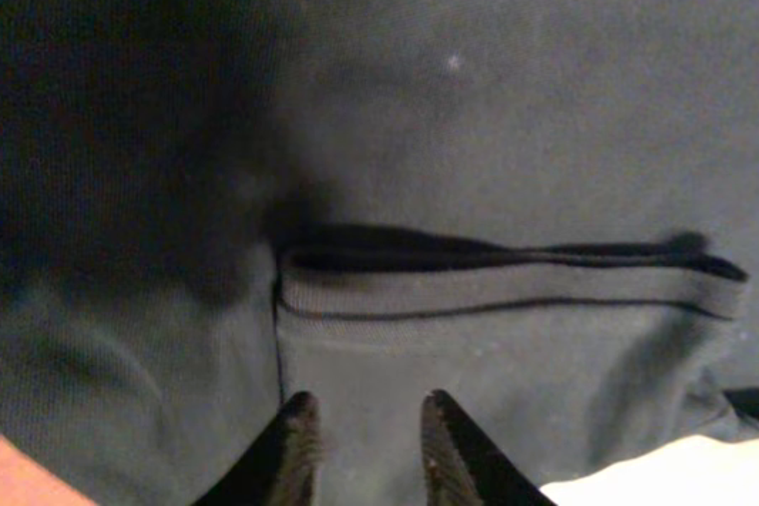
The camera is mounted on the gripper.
Is the arm lined up on the dark fabric seen at (150, 130), give or take 33 millimeters?

No

What forward advance puts the fingertips level with the dark fabric seen at (150, 130)? Reply in plain English.

43 millimeters forward.

